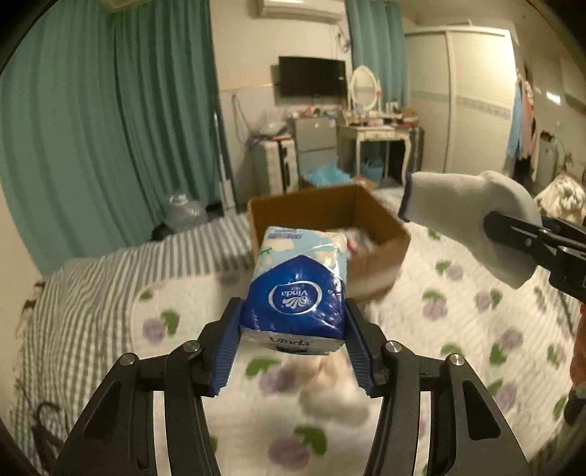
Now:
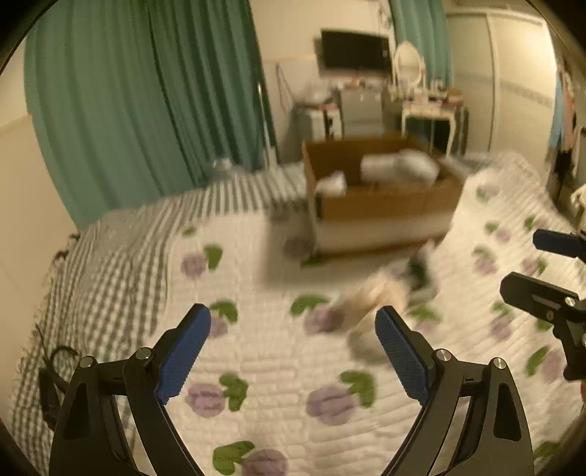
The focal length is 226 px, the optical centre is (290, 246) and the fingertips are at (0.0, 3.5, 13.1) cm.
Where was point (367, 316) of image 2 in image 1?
[315, 378]
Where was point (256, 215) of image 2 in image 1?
[207, 277]
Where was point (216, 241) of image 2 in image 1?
[172, 306]
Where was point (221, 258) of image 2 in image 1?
[178, 324]
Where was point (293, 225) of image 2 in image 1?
[243, 285]
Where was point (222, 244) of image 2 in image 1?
[178, 310]
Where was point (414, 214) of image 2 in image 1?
[357, 279]
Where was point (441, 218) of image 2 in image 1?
[387, 273]
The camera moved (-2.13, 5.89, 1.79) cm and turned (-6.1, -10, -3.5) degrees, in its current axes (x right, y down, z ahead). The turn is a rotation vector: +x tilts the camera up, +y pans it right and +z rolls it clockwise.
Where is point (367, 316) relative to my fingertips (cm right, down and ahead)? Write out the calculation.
Same point in image 1: (315, 378)
Lens distortion: too large to triangulate
Depth ≈ 21.9 cm
Right of the camera ≈ 8.1 cm
Down from the camera ≈ 7.3 cm
From the fingertips = (right, down, depth) - fingertips = (8.1, 7.3, 21.9) - (0.0, 3.5, 13.1) = (8.1, 3.8, 8.8) cm
Between the fingers? no
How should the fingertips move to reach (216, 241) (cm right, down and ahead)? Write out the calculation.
Same point in image 1: (172, 306)
Lens distortion: too large to triangulate
Depth ≈ 34.2 cm
Right of the camera ≈ -11.7 cm
Down from the camera ≈ -0.8 cm
From the fingertips = (right, down, depth) - fingertips = (-11.7, -0.8, 34.2) - (0.0, 3.5, 13.1) = (-11.7, -4.3, 21.1) cm
Between the fingers? no
